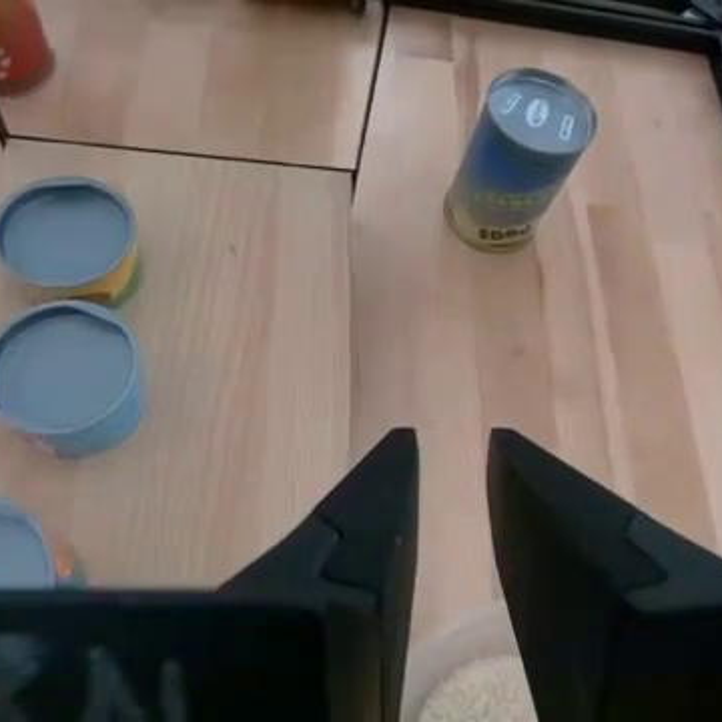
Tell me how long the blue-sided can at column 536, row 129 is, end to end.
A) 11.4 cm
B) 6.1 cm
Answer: A)
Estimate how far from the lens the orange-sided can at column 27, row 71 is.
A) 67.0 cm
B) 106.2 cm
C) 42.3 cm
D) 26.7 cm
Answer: C)
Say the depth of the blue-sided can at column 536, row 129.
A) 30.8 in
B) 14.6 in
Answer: B)
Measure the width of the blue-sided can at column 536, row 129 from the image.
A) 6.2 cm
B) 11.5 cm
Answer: A)
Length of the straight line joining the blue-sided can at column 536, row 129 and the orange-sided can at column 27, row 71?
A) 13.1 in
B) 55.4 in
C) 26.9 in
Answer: A)
